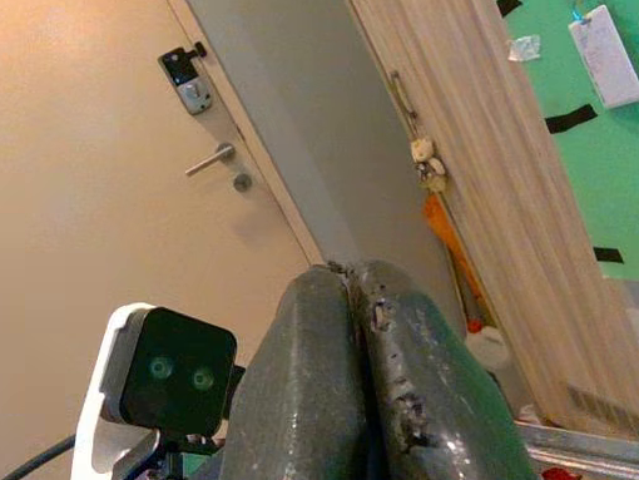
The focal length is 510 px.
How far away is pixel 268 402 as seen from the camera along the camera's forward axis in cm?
6.3

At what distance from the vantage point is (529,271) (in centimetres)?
92.7

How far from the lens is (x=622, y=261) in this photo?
0.517 meters

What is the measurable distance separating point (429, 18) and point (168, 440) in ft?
2.644

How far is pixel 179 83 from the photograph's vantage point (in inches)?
52.96

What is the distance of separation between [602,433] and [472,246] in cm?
42.7

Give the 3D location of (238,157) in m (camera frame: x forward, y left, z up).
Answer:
(1.393, 0.226, 0.230)

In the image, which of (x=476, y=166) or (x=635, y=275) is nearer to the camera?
(x=635, y=275)

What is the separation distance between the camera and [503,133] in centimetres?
80.2

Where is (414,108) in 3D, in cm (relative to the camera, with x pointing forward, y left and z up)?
(99.4, -18.6, 26.0)

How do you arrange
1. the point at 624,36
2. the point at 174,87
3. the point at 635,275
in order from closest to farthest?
1. the point at 624,36
2. the point at 635,275
3. the point at 174,87

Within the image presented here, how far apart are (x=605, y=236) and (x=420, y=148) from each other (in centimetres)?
54.7

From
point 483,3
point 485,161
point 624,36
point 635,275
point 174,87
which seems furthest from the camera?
point 174,87

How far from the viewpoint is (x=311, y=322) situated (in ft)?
0.237

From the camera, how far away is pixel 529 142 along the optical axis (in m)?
0.764

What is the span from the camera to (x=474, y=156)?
89.8 cm

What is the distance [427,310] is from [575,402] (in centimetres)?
110.5

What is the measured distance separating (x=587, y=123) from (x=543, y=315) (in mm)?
579

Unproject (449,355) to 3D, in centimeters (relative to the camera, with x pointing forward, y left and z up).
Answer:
(6.6, -1.7, -1.5)

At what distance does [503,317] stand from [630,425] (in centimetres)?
29.0

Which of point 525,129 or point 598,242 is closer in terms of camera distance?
point 598,242

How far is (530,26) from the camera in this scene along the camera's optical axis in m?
0.466
